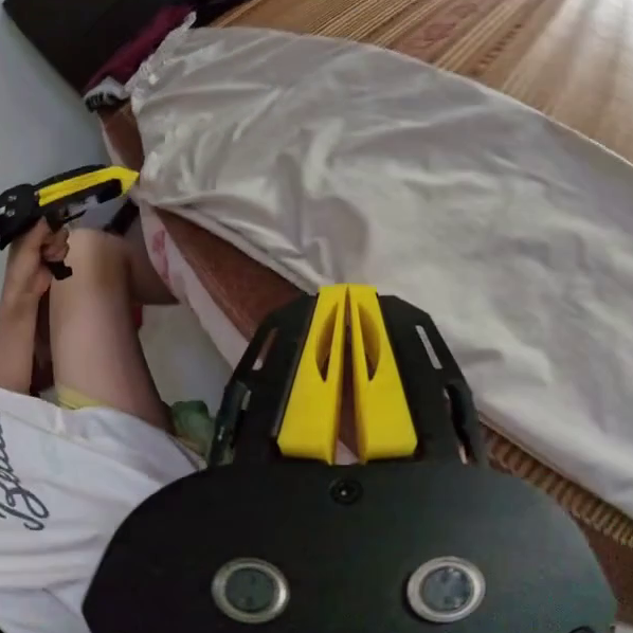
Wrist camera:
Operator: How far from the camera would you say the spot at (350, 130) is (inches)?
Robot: 19.5 in.
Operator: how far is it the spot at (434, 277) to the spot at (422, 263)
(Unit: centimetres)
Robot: 2.8 cm.
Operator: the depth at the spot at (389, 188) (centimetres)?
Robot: 44.8 cm.
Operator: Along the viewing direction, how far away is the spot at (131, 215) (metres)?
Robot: 2.451 m.
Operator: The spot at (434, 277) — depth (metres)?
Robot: 0.404 m.
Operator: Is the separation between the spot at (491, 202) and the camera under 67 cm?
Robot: Yes.
